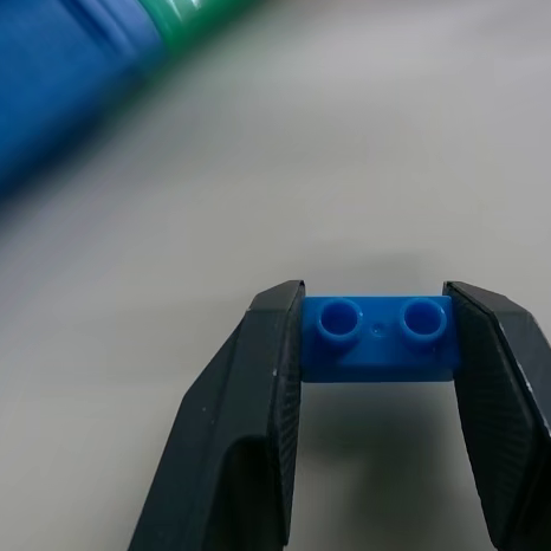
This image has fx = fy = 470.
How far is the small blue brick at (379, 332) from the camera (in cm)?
9.5
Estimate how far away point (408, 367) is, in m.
0.090
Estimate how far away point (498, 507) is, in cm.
6.8
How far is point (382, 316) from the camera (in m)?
0.092
